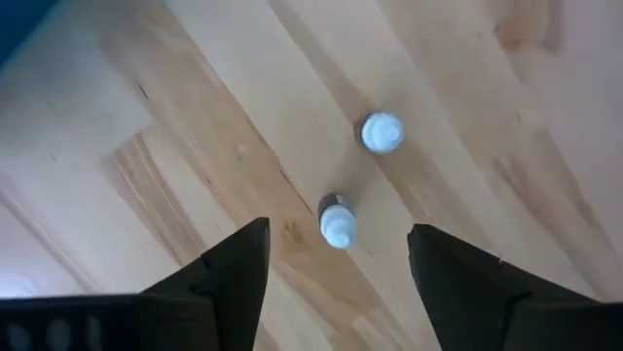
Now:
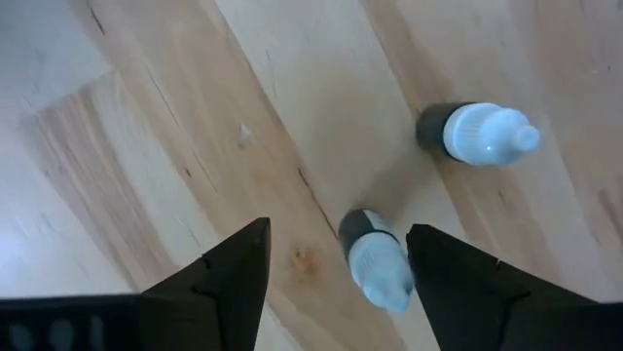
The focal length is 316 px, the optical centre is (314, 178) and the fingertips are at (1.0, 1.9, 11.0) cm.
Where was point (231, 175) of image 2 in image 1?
[236, 179]
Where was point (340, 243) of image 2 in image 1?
[317, 219]
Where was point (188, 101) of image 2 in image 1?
[203, 134]
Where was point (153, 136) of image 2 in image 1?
[183, 159]
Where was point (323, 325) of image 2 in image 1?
[312, 278]
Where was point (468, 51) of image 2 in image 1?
[380, 77]
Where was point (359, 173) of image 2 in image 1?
[322, 167]
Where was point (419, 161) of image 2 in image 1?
[361, 154]
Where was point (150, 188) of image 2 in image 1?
[185, 195]
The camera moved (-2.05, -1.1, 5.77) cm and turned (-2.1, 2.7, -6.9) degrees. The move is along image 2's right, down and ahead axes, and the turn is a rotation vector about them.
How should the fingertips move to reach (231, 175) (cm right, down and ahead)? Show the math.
Same point in image 1: (236, 179)
Lens distortion: small
With the camera's turn undone = (236, 179) rotated by (2.1, -2.7, 6.9) degrees = (221, 157)
Disparity in y = 157 - 175 = -18 px
Pixels from centre = 157 - 178 = -21 px
Depth = (focal length × move down - pixels from centre × move ahead) / disparity = (316 × (-1.1) - (-21) × 5.77) / (-18) = (-347.6 - (-121.17)) / (-18) = -226.43 / (-18) = 12.6 cm
Right of the camera = (x - centre x) × depth / focal length = (231 - 314) × 12.6 / 316 = -3.3 cm
Down from the camera = (y - centre y) × depth / focal length = (175 - 178) × 12.6 / 316 = -0.1 cm
From the fingertips = (right, down, depth) - fingertips = (-3.3, -0.1, 12.6) - (1.0, 1.9, 11.0) = (-4.3, -2.0, 1.6) cm
Between the fingers? no
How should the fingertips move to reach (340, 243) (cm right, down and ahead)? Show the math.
Same point in image 1: (317, 219)
Lens distortion: small
With the camera's turn undone = (317, 219) rotated by (2.1, -2.7, 6.9) degrees = (298, 207)
Disparity in x = 298 - 340 = -42 px
Pixels from centre = 298 - 314 = -16 px
Depth = (focal length × move right - pixels from centre × move ahead) / disparity = (316 × (-2.05) - (-16) × 5.77) / (-42) = (-647.8 - (-92.32)) / (-42) = -555.48 / (-42) = 13.2 cm
Right of the camera = (x - centre x) × depth / focal length = (340 - 314) × 13.2 / 316 = 1.1 cm
Down from the camera = (y - centre y) × depth / focal length = (243 - 178) × 13.2 / 316 = 2.7 cm
From the fingertips = (right, down, depth) - fingertips = (1.1, 2.7, 13.2) - (1.0, 1.9, 11.0) = (0.1, 0.8, 2.2) cm
Between the fingers? no
